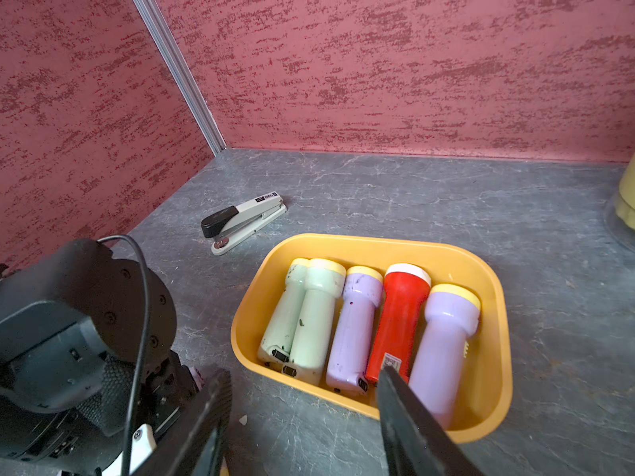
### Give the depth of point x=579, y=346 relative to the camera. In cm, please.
25.7 cm

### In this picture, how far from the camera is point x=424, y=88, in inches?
17.8 in

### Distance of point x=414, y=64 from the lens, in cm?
43.5 cm

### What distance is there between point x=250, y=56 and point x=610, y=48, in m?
0.567 m

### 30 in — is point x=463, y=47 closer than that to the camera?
yes

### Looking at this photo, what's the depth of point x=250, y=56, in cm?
56.7 cm

